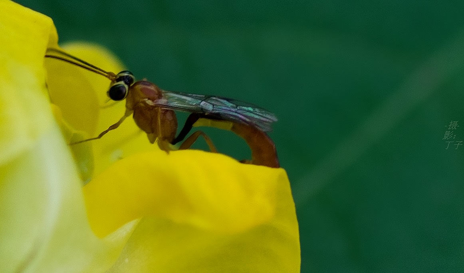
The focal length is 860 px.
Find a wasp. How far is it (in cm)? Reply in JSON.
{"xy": [199, 105], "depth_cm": 5.1}
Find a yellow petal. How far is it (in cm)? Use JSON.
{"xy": [197, 213], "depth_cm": 3.7}
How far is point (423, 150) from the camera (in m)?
0.06
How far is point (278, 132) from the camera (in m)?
0.06
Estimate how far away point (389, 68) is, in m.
0.06
